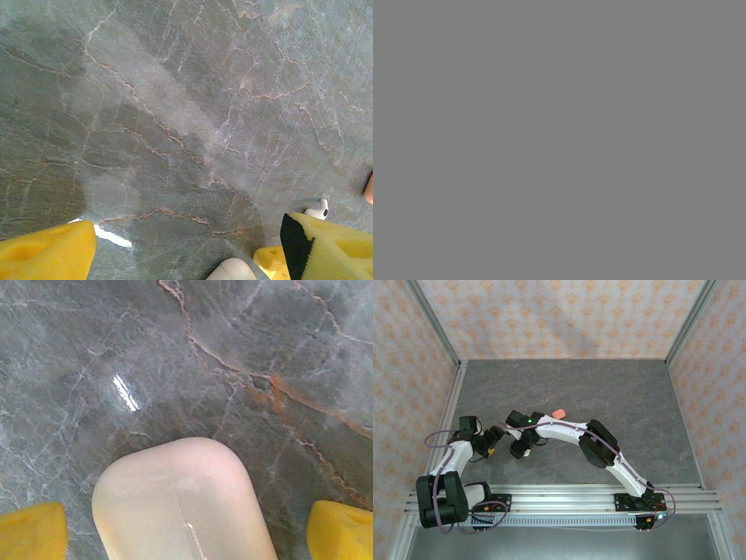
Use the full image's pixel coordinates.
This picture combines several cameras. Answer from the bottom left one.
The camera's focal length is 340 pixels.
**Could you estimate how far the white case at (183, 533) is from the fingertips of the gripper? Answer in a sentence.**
The straight-line distance between the gripper tips and the white case at (183, 533) is 1.0 centimeters.

